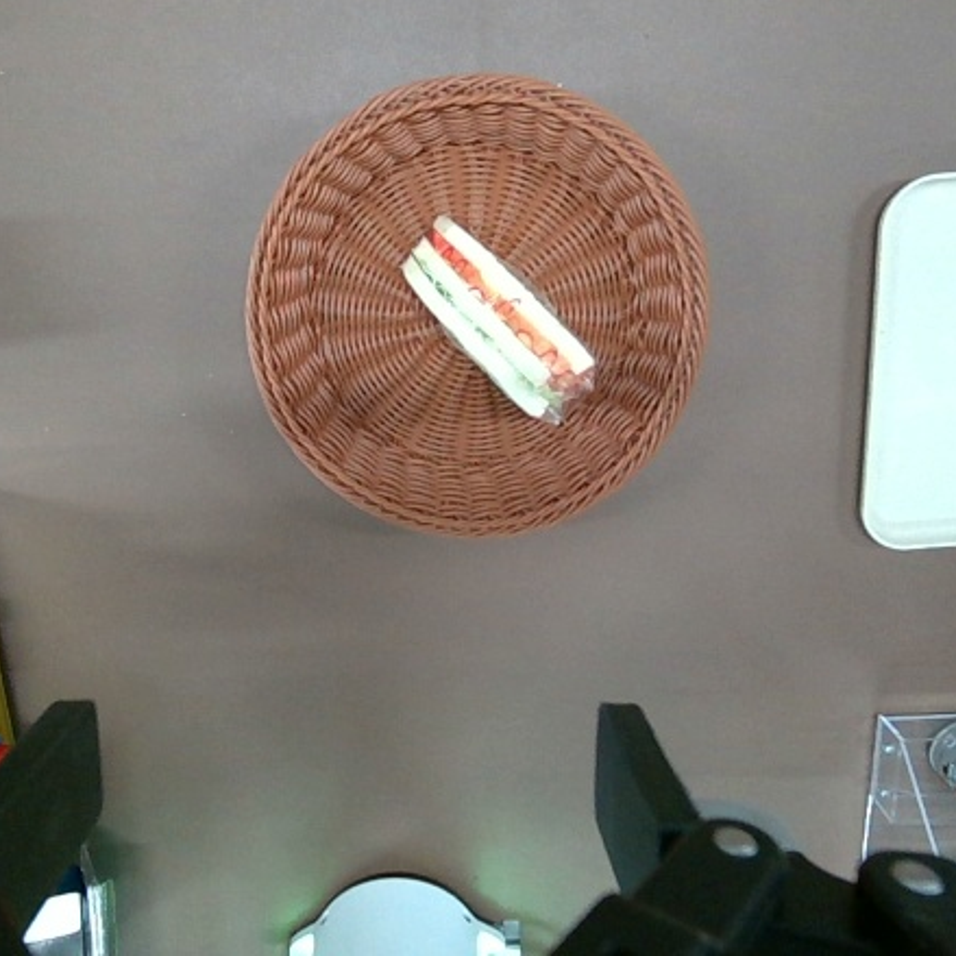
Query: Which way should the gripper move sideways to back away from the sandwich, left or right, from the camera's view?
Options: right | left
Result: left
Query: Suppose a hand presses on the camera-view left side of the sandwich and shoves it sideways; will the sandwich go away from the gripper or toward the gripper?
Options: toward the gripper | away from the gripper
Result: away from the gripper
